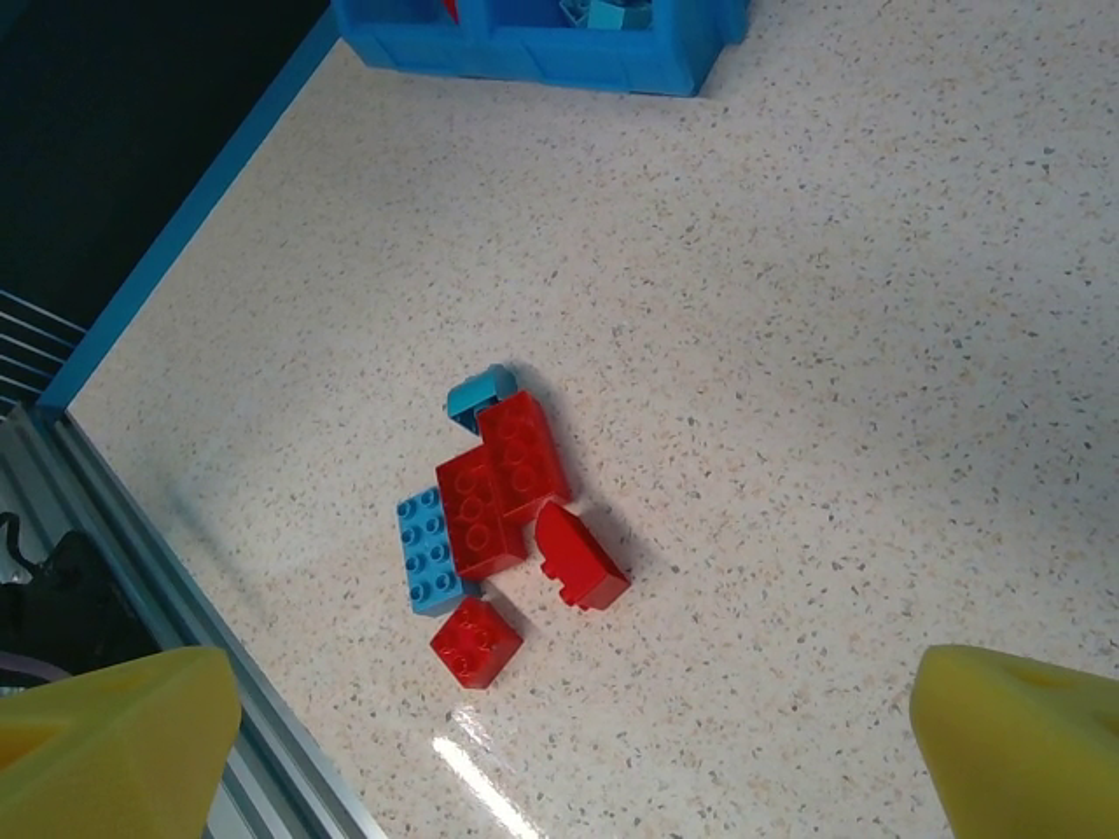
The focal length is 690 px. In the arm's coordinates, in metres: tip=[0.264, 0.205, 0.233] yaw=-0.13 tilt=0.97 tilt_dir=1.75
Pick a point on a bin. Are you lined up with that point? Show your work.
Bin: at (542, 44)
Going straight down, the gripper lands at: (797, 724)
Gap right in the image ≈ -0.084 m
Gap up in the image ≈ 0.386 m
Image right, in the arm's axes = (cos(yaw), sin(yaw)) = (cos(-0.13), sin(-0.13)) = (0.992, -0.130)
Image up, in the arm's axes = (-sin(yaw), cos(yaw)) = (0.130, 0.992)
Move = gap right × image right + gap up × image up = -0.084 × (0.992, -0.130) + 0.386 × (0.130, 0.992) = (-0.033, 0.394) m
New position = tip + move = (0.264, 0.205) + (-0.033, 0.394) = (0.231, 0.599) m
Distance to move = √((-0.033)² + 0.394²) = 0.395 m
Lined up (within 0.02 m)? 0.395 ≥ 0.02, so no
